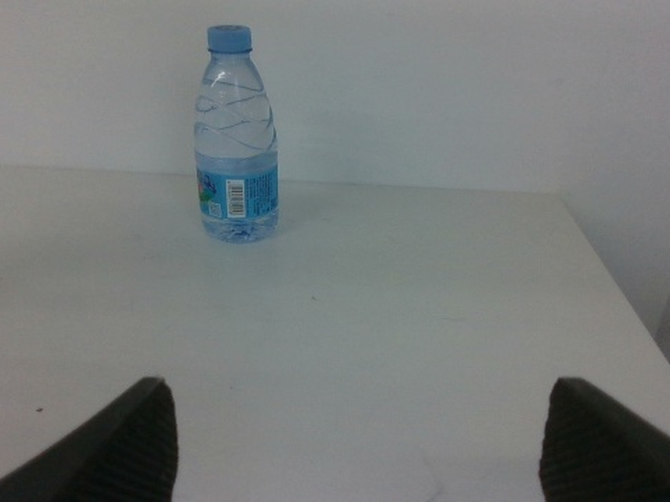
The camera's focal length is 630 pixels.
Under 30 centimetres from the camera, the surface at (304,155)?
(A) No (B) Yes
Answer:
(A)
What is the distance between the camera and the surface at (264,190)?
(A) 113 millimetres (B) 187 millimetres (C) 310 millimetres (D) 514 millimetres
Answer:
(D)
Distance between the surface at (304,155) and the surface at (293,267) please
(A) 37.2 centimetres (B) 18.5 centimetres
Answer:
(B)
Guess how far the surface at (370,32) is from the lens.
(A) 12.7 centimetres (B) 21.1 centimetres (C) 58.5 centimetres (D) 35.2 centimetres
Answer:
(C)
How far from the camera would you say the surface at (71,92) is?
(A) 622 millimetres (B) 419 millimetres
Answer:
(A)
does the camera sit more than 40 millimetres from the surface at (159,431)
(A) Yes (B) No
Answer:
(A)
